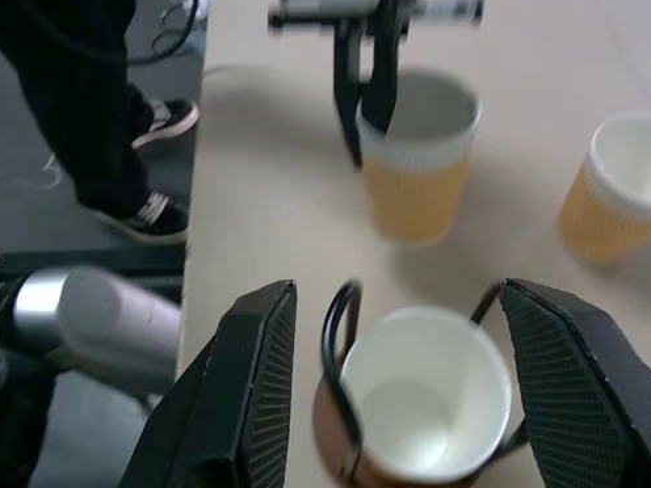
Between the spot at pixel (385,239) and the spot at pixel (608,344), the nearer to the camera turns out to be the spot at pixel (608,344).
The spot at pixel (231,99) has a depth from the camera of 44.2 cm.
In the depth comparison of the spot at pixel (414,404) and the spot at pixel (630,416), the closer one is the spot at pixel (630,416).
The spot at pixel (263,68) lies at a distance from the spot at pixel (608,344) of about 43.6 cm.
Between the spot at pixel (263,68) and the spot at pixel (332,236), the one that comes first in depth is the spot at pixel (332,236).
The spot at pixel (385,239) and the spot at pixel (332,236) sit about 3.7 cm from each other.
